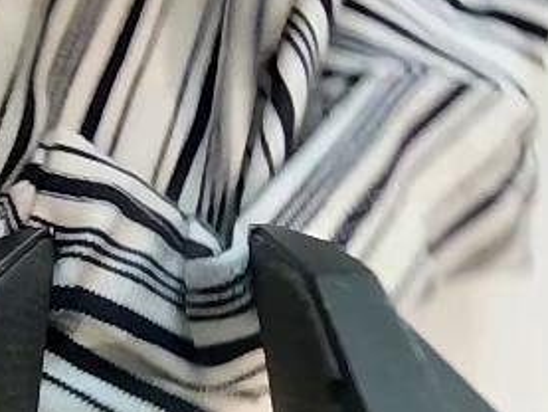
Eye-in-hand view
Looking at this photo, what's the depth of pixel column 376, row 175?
5.1 inches.

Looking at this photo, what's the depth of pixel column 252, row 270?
3.9 inches.

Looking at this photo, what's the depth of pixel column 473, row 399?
2.6 inches.

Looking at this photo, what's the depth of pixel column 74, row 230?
3.7 inches.

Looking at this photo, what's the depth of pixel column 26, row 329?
3.2 inches.

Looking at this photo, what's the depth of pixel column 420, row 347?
2.7 inches.

